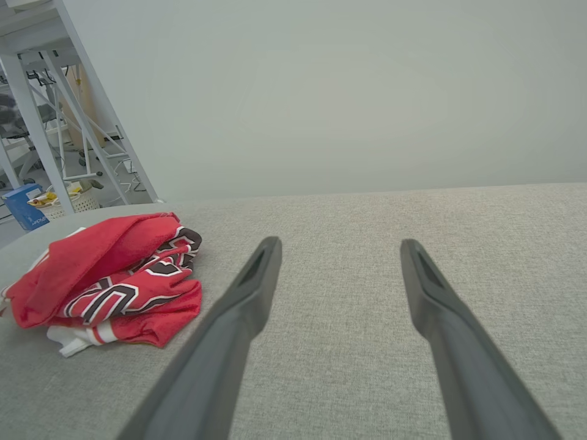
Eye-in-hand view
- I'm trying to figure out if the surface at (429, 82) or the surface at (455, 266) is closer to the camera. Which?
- The surface at (455, 266)
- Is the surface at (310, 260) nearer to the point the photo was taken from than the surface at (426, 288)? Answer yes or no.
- No
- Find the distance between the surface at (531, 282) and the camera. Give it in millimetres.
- 220 millimetres
